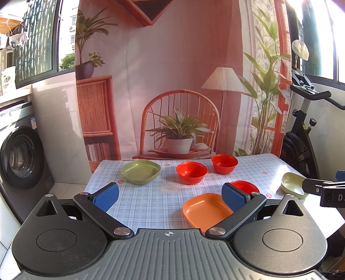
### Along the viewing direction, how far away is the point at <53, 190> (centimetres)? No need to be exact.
122

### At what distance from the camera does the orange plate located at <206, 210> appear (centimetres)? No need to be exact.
46

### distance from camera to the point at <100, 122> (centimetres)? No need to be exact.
77

